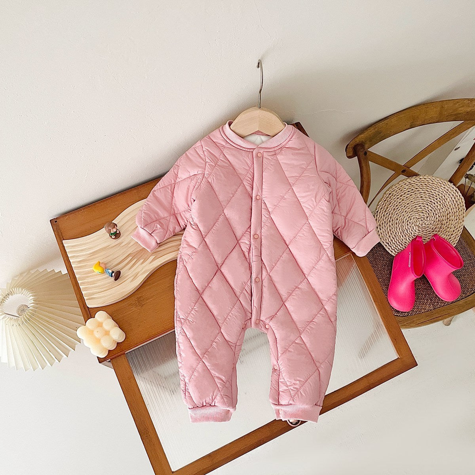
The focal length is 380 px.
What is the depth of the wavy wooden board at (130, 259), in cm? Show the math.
Endpoints: (79, 286), (183, 231)
True span ≈ 31.6 cm
Span in pixels = √((183 − 79)² + (286 − 231)²) = 118 px
Depth = focal length × true span / span in pixels = 380 × 31.6 / 118 = 101.8 cm
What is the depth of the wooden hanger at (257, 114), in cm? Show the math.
Endpoints: (261, 60), (231, 130)
True span ≈ 19.2 cm
Span in pixels = √((261 − 231)² + (130 − 60)²) = 76 px
Depth = focal length × true span / span in pixels = 380 × 19.2 / 76 = 96.0 cm
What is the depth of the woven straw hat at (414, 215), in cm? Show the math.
Endpoints: (374, 215), (464, 215)
True span ≈ 31.0 cm
Span in pixels = 464 − 374 = 90 px
Depth = focal length × true span / span in pixels = 380 × 31.0 / 90 = 130.9 cm
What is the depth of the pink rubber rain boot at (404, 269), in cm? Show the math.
Endpoints: (417, 236), (403, 311)
True span ≈ 25.0 cm
Span in pixels = √((417 − 403)² + (311 − 236)²) = 76 px
Depth = focal length × true span / span in pixels = 380 × 25.0 / 76 = 125.0 cm
